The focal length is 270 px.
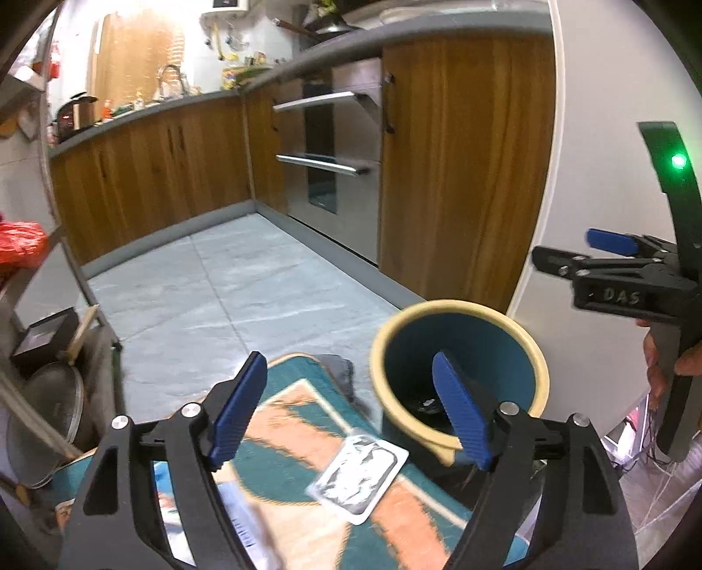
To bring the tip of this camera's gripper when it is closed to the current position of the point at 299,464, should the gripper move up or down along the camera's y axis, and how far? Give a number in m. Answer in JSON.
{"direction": "down", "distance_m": 0.159}

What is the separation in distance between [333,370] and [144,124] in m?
1.46

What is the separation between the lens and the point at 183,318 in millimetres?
788

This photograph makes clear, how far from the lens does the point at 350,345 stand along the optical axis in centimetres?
70.8

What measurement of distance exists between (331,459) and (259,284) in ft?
2.58

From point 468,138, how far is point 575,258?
41.7 centimetres

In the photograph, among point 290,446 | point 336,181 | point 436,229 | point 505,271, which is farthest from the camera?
point 336,181

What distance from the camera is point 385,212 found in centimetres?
69.4

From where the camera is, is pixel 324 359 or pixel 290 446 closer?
pixel 290 446

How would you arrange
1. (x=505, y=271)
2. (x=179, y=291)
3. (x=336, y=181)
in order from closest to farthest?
(x=505, y=271) → (x=336, y=181) → (x=179, y=291)

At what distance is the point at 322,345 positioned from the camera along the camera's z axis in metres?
0.71

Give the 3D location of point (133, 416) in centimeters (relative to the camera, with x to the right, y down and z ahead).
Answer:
(-55.2, 33.0, 47.0)

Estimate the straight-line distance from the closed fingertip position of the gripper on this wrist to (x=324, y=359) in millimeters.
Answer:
325

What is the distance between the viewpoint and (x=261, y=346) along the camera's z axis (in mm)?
702

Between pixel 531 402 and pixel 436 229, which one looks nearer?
pixel 531 402

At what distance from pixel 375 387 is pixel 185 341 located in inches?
25.99

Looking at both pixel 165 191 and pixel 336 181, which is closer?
pixel 336 181

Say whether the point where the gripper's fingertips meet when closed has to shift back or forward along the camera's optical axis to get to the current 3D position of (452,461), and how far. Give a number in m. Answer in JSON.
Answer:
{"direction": "forward", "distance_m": 0.093}

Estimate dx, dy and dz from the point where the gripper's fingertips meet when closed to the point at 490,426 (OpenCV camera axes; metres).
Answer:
(0.044, 0.008, -0.064)

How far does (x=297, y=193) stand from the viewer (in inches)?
41.10

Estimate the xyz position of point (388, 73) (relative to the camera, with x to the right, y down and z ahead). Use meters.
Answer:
(0.094, -0.499, 0.477)

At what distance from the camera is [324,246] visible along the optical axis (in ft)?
3.43

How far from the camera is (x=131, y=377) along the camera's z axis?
0.57 meters

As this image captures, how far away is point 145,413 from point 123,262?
109.8 cm

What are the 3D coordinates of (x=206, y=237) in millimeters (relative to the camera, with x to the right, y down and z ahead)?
(-773, -276, 1317)

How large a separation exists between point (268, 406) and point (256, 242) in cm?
105.1

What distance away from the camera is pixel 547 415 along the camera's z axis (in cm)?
36.0
